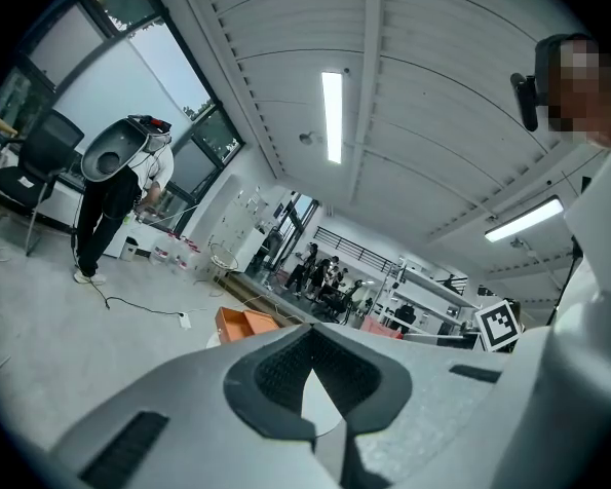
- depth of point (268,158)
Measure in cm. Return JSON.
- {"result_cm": 315.6}
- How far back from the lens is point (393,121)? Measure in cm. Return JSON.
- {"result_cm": 140.3}
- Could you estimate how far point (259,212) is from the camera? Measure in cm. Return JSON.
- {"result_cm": 320.7}
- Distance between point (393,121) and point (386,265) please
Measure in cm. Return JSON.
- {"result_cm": 557.8}
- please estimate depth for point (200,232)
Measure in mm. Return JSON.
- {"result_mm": 2328}
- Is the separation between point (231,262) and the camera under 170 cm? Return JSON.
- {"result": false}
